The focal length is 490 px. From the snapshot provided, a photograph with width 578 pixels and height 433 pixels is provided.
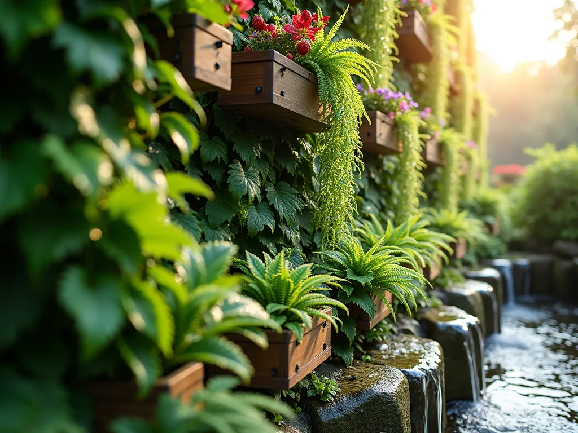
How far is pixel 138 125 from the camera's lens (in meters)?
1.73

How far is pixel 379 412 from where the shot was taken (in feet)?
9.03

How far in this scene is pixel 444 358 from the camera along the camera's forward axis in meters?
4.39

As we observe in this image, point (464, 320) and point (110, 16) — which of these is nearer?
point (110, 16)

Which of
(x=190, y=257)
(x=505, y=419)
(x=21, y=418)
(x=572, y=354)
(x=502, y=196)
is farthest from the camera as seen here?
(x=502, y=196)

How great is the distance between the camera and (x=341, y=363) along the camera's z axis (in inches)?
127

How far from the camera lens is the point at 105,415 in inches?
55.2

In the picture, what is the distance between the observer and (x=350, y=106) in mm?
3084

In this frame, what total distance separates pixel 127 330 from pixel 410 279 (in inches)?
88.9

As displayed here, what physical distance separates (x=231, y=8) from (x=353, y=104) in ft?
3.98

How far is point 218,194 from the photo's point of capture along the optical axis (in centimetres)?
271

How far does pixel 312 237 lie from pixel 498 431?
2094mm

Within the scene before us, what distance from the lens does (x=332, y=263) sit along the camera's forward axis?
337 centimetres

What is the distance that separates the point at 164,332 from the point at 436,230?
219 inches

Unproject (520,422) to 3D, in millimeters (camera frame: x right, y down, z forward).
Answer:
(1857, 1653, 3939)

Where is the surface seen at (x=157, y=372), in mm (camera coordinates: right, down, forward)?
(-365, 432, 1360)

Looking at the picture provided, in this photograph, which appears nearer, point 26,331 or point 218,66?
point 26,331

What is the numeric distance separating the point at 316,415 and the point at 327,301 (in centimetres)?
69

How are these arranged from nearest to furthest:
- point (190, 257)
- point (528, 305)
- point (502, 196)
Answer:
point (190, 257)
point (528, 305)
point (502, 196)

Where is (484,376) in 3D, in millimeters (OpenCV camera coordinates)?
(1971, 1618, 4953)

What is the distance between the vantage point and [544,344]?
20.2 ft

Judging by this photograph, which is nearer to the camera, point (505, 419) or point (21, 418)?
point (21, 418)

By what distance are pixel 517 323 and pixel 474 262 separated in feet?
3.94
